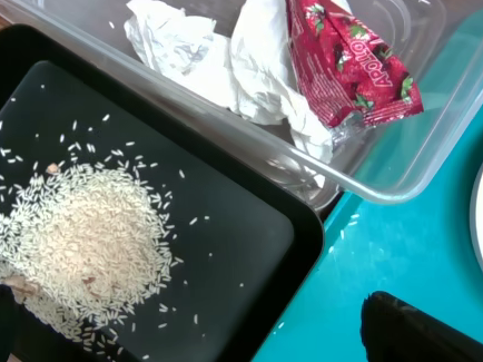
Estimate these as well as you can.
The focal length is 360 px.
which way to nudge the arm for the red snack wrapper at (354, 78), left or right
Right
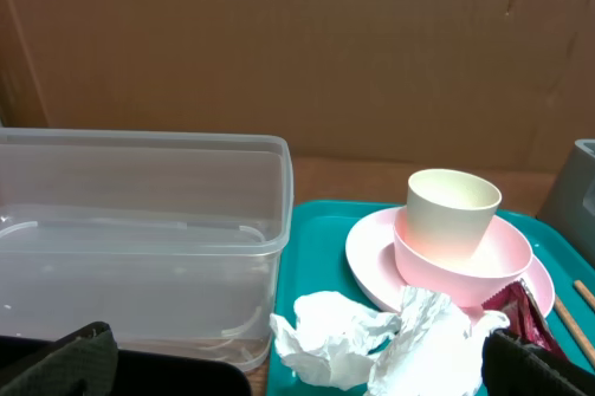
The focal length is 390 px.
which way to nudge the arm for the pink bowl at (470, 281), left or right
Right
